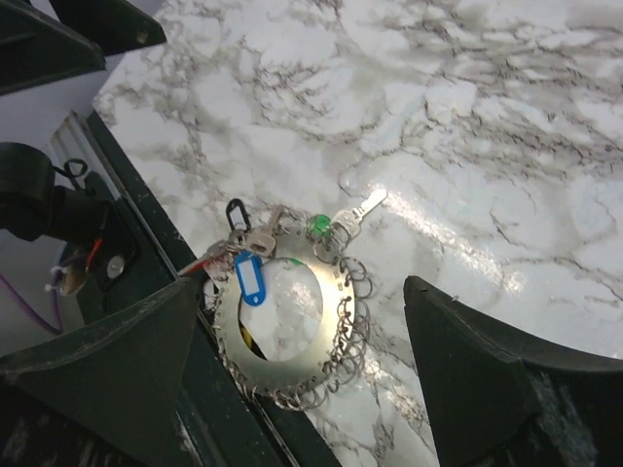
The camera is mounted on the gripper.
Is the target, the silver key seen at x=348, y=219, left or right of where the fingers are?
right

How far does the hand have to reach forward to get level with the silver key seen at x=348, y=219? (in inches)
about 5.2 inches

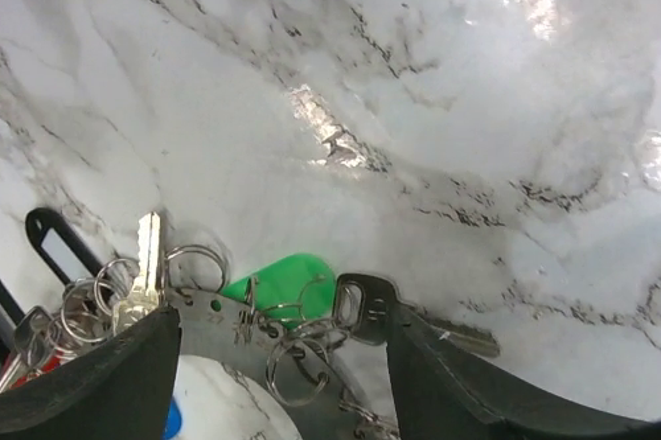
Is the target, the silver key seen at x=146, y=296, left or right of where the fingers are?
left

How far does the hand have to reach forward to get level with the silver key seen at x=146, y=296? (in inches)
about 1.2 inches

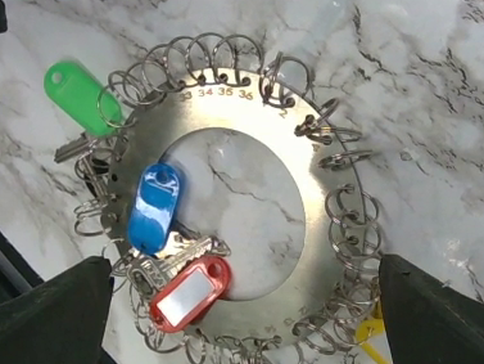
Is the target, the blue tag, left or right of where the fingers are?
left

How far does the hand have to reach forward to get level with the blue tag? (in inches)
about 3.5 inches

